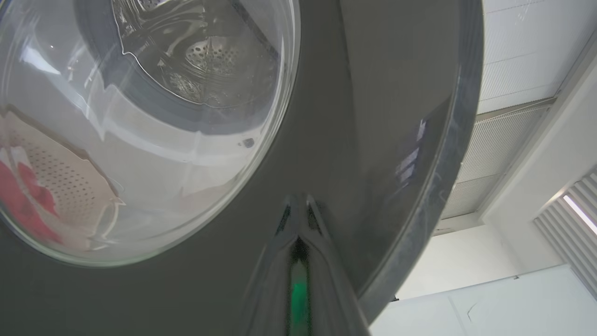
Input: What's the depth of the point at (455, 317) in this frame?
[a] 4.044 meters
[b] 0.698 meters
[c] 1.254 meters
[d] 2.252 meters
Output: c
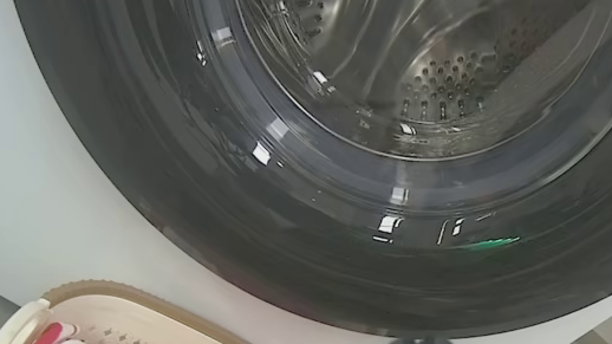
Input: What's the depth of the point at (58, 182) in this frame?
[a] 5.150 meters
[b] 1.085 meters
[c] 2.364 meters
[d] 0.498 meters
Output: d
